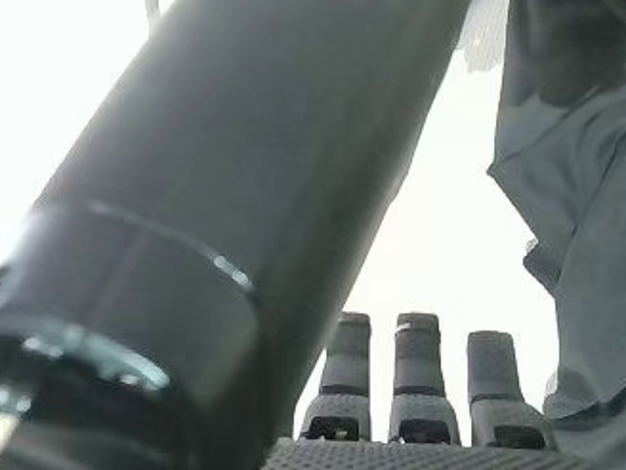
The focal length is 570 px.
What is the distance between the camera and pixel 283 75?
55 mm

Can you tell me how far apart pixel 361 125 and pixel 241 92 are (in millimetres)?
12

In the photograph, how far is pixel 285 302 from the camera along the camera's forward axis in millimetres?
51

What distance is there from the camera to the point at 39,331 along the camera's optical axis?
0.044m

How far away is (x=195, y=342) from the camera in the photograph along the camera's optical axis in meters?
0.045

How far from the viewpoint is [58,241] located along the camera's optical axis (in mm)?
47

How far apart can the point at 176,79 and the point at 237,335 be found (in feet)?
0.079

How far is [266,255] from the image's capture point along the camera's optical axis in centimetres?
4.9

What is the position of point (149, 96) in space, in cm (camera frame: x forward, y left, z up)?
(5.4, 1.5, 1.2)

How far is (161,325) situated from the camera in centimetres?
4.4

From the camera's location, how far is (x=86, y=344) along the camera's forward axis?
1.70 inches

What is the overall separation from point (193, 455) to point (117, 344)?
12 mm

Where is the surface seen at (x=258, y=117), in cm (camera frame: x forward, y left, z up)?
(5.3, 0.5, 1.0)

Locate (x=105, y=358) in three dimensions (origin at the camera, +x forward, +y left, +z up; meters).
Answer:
(0.043, 0.016, -0.009)

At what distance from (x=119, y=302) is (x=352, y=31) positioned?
35 millimetres

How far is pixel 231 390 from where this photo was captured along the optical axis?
0.047 metres
